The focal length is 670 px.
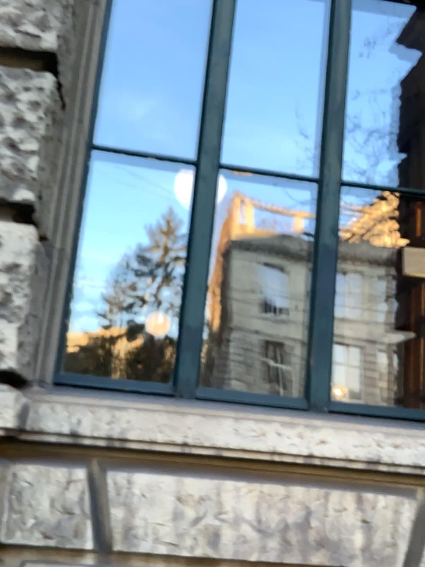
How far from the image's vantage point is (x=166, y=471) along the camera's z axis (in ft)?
7.32

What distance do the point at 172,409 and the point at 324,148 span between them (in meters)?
1.33

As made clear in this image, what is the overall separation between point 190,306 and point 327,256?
618 mm

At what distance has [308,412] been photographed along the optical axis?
7.83 ft

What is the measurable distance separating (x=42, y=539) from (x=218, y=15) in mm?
2270

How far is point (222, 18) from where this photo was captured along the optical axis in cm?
299

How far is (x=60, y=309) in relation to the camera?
240 cm

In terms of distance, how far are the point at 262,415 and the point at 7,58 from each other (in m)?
1.46

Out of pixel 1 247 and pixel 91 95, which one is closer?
pixel 1 247

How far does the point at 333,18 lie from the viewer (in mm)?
3038

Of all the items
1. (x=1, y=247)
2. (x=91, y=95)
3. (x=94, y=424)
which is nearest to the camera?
(x=1, y=247)

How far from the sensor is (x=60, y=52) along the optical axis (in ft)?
7.53

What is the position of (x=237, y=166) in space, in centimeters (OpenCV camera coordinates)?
(11, -51, 292)

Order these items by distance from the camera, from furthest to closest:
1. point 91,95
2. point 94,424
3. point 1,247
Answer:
point 91,95 > point 94,424 > point 1,247

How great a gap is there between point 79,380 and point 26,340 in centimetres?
28

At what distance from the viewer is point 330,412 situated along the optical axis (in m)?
2.41

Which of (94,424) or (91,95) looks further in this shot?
(91,95)

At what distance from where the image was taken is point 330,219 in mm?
2848

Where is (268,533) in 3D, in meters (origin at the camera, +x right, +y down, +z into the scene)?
(0.19, 0.83, 2.21)

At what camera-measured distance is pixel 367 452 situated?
2286mm

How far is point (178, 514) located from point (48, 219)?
1.07 m

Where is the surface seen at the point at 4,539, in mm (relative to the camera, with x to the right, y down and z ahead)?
(-656, 809, 2107)
